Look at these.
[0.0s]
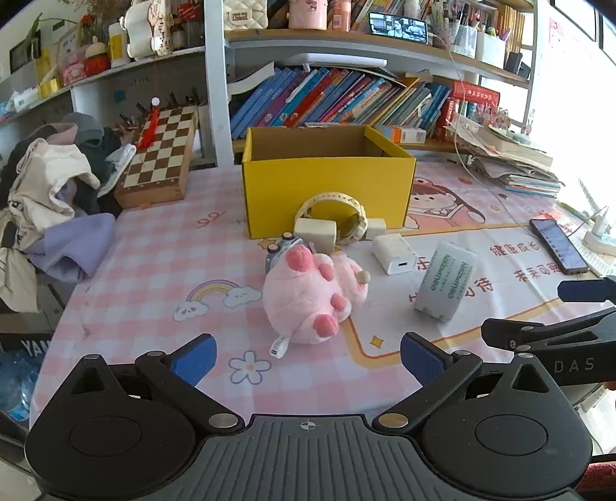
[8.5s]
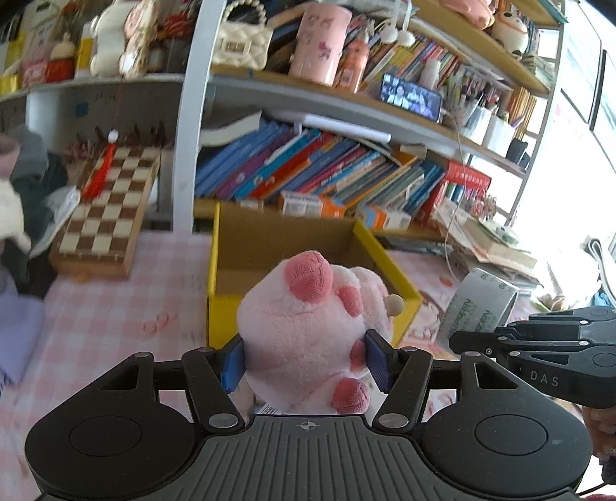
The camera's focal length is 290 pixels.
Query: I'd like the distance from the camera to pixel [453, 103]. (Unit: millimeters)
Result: 578
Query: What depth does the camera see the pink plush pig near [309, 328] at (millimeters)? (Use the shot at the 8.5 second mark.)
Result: 118
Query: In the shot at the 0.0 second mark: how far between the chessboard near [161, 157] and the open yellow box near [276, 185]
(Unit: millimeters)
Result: 319
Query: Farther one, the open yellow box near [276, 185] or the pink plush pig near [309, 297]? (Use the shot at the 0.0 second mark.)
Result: open yellow box
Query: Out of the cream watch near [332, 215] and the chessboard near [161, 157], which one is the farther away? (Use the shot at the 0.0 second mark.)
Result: chessboard
